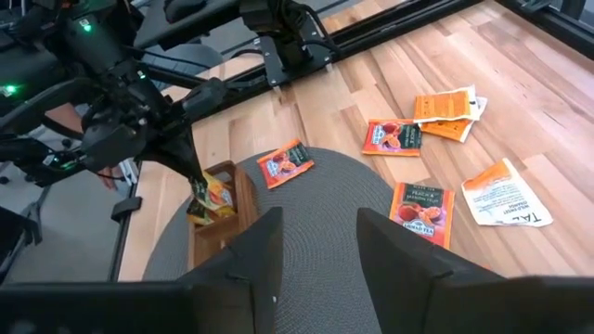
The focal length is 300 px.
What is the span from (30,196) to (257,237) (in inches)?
121.43

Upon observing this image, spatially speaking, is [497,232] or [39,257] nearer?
[497,232]

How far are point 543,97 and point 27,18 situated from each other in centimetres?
55.3

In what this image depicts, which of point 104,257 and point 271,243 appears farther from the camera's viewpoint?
point 104,257

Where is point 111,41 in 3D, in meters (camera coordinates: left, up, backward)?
(0.176, 0.124, -0.288)

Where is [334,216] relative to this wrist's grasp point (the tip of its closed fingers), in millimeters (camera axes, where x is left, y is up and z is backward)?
(-41, -42, -273)

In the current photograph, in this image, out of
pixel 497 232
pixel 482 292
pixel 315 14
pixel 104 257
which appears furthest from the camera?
pixel 104 257

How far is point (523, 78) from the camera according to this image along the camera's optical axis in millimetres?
407

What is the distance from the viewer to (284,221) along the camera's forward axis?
40.4 cm

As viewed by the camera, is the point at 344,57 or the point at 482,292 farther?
the point at 344,57

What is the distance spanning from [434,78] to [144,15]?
3.075 feet

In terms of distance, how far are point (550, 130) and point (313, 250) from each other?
1.040 ft

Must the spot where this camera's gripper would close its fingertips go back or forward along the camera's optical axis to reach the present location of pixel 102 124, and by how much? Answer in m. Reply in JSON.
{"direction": "forward", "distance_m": 0.173}

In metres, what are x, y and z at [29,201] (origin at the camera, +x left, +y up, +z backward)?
(2.054, -0.254, -2.306)

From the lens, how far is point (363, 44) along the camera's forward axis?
1.847 feet

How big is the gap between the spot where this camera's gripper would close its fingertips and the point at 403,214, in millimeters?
266

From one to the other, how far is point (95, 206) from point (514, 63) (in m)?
2.296

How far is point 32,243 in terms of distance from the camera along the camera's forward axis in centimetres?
197.8

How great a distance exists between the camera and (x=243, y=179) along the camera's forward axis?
0.425 meters

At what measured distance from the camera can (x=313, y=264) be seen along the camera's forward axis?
0.355 m

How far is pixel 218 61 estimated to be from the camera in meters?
0.748

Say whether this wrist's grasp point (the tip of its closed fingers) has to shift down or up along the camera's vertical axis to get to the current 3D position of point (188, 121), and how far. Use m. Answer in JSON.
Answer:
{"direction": "up", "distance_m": 0.073}

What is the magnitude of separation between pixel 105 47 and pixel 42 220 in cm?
246.5

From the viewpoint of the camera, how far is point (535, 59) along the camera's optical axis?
0.420 meters

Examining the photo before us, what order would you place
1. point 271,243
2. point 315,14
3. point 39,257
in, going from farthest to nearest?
point 39,257 > point 315,14 > point 271,243

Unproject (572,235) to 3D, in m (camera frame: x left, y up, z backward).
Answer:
(-0.267, -0.063, -0.284)

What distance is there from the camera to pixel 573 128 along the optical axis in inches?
13.55
